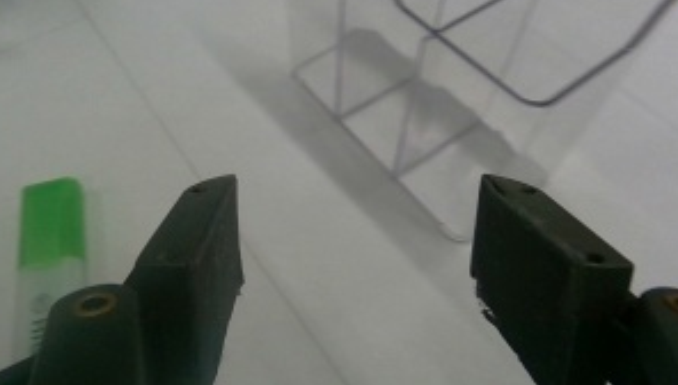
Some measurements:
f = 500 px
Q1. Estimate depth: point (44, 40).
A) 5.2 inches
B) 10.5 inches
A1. B)

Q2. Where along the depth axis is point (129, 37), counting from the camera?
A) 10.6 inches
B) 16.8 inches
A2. A)

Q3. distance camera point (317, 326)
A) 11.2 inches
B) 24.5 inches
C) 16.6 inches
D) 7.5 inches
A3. D)

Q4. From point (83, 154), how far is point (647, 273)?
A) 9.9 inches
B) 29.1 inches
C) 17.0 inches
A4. A)

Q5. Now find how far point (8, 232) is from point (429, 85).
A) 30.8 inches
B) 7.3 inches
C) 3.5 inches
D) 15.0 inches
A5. B)

